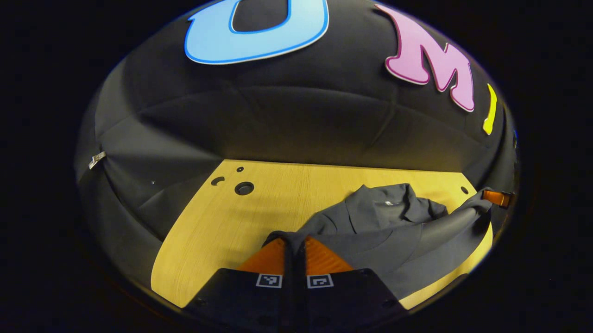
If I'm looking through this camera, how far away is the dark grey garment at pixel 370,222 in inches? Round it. approximately 11 inches
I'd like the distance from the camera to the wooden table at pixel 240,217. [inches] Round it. approximately 12 inches
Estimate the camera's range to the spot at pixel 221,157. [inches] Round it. approximately 17 inches
